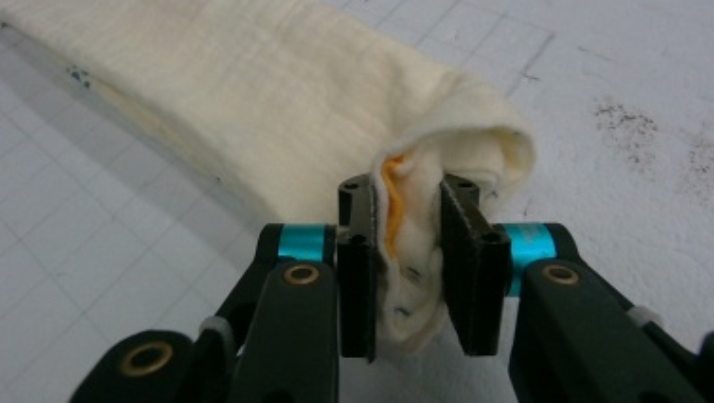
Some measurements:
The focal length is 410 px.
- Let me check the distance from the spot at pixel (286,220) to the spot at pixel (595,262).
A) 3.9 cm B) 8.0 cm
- B
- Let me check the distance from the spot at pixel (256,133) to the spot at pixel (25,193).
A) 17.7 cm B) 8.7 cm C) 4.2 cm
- B
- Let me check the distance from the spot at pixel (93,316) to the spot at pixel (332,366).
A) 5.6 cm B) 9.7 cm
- B
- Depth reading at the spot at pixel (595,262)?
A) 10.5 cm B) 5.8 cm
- A
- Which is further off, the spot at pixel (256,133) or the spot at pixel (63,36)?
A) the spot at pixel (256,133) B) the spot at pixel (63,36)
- B
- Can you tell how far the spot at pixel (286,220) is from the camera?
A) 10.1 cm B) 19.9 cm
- A
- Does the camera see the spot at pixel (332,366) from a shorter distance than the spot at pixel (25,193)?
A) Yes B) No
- A
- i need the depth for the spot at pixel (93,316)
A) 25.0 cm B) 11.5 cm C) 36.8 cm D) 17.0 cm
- B
